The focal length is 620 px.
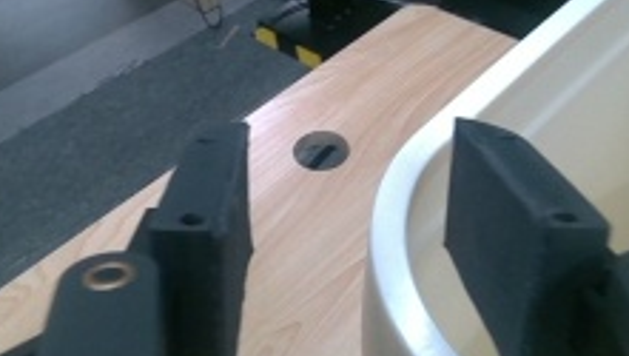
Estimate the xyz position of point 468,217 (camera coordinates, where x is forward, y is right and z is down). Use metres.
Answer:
(0.097, 0.023, 0.006)

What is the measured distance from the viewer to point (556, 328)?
3.14 inches

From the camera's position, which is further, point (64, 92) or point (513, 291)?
point (64, 92)

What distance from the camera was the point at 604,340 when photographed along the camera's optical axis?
0.237 feet

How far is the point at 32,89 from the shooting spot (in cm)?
156.2

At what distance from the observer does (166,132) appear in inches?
56.38

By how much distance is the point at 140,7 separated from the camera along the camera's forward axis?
1803 millimetres

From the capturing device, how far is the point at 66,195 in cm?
131.3

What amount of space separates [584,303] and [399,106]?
0.512 meters

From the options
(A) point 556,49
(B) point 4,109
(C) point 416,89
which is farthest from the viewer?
(B) point 4,109

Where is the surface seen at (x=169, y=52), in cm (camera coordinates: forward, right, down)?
(164.3, -39.4, -34.0)

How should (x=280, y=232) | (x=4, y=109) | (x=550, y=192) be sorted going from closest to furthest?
1. (x=550, y=192)
2. (x=280, y=232)
3. (x=4, y=109)

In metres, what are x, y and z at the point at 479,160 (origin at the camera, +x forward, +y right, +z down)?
(0.092, 0.024, -0.003)

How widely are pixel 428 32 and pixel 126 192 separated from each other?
0.863 meters

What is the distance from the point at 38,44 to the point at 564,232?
6.095ft

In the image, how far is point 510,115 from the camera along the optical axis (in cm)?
14.8

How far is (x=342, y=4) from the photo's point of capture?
1.643m

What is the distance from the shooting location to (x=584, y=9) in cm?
16.6

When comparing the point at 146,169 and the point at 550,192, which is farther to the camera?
the point at 146,169

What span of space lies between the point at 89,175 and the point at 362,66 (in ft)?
3.020

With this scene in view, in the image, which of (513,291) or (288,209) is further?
(288,209)

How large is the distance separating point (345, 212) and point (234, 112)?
3.318ft

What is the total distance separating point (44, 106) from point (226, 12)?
1.879ft
